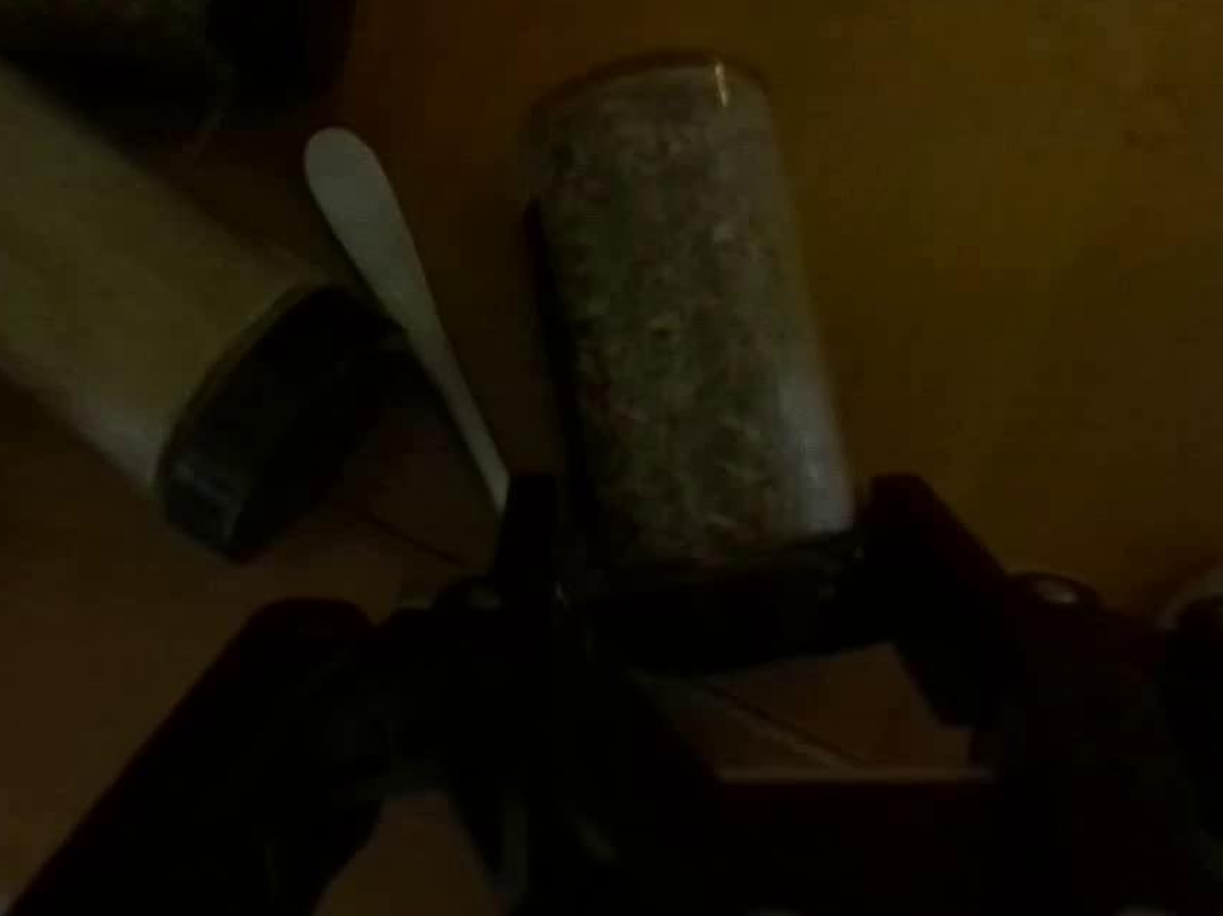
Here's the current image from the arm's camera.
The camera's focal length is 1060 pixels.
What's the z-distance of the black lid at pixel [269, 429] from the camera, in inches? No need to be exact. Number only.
6

